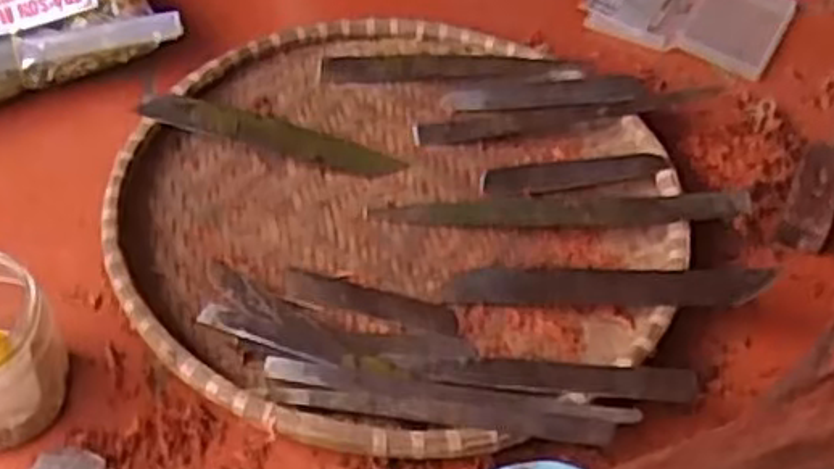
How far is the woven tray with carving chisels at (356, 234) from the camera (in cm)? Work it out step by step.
Edge pixels: (101, 234), (695, 234)
Actual size ≈ 36.2 cm
Apparent size = 695 - 101 = 594 px
Focal length ≈ 1000 px
Distance from the camera = focal length * actual size / apparent size = 1000 * 36.2 / 594 = 60.9 cm
